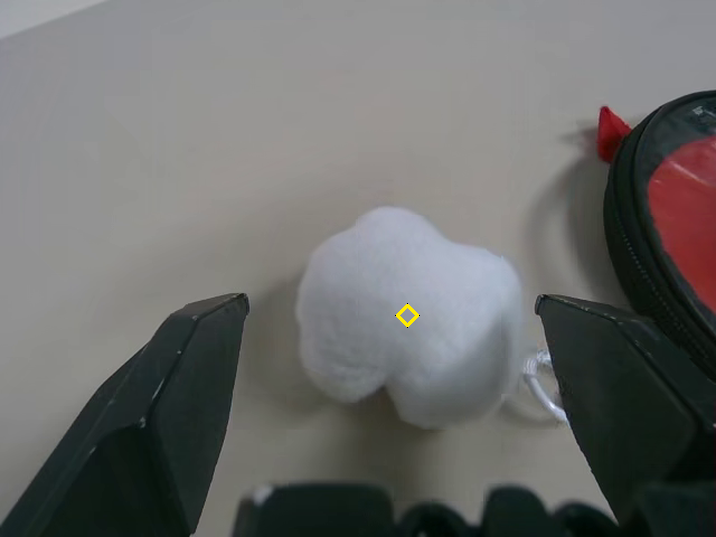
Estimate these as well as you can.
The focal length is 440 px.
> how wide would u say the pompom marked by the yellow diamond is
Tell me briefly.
Around 5.8cm, I'd say.
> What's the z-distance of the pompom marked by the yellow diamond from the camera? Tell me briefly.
The depth is 10.2cm.
